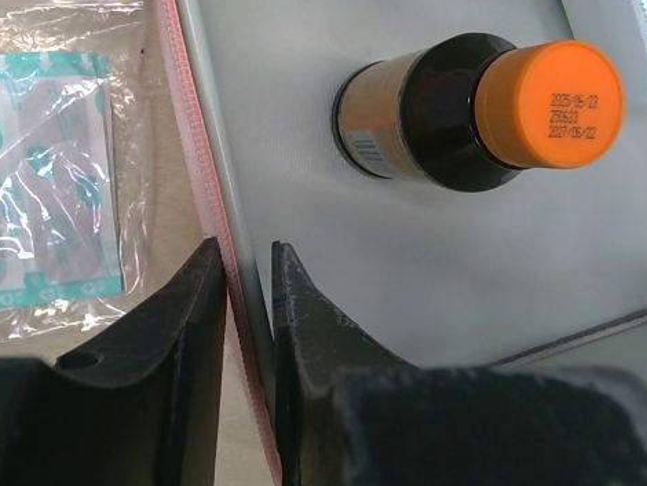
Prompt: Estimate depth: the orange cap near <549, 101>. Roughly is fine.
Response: The distance from the camera to the orange cap near <549, 101> is 11 cm.

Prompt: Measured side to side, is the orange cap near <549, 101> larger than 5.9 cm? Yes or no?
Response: no

